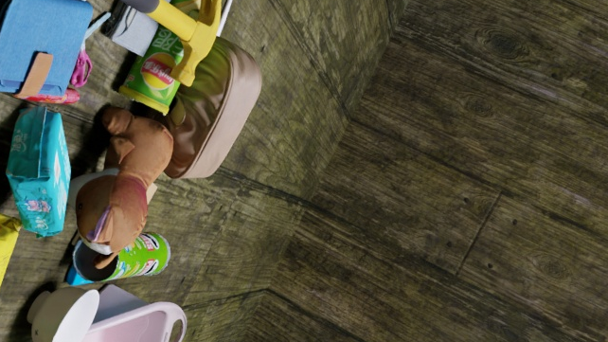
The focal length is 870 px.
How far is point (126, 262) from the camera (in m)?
1.284
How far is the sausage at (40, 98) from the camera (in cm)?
94.7
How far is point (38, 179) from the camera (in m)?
0.928
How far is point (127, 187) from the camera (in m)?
1.055
